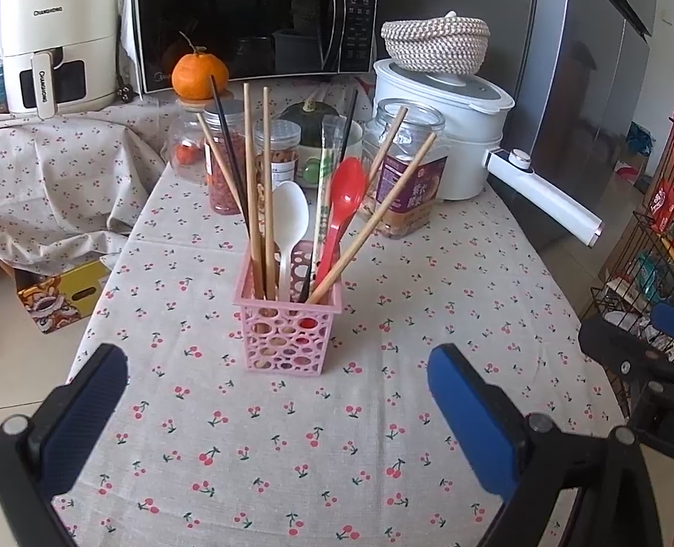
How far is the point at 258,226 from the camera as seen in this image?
27.0 centimetres

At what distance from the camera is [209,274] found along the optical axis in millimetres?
385

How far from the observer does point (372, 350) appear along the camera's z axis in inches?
13.68

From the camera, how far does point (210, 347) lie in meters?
0.32

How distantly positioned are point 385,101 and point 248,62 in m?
0.29

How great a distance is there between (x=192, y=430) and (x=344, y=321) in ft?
0.60

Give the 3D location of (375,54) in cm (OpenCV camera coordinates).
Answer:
(9.7, -44.6, 64.4)

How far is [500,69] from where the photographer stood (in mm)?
571

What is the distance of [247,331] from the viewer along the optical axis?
0.888ft

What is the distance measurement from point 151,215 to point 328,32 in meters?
0.46

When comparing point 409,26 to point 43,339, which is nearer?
point 409,26

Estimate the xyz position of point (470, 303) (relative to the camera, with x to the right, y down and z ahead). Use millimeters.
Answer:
(160, 37, 411)

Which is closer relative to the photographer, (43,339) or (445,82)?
(445,82)

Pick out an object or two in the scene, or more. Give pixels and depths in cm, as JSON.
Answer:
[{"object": "red spoon", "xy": [341, 207], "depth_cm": 27.0}, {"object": "cherry-print table", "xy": [233, 464], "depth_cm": 24.6}, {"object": "white spoon", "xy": [290, 225], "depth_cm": 28.8}]

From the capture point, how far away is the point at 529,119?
56.6 centimetres

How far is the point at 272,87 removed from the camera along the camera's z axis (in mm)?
623

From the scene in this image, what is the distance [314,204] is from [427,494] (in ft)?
1.29

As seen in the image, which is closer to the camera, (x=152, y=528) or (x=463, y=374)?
(x=463, y=374)
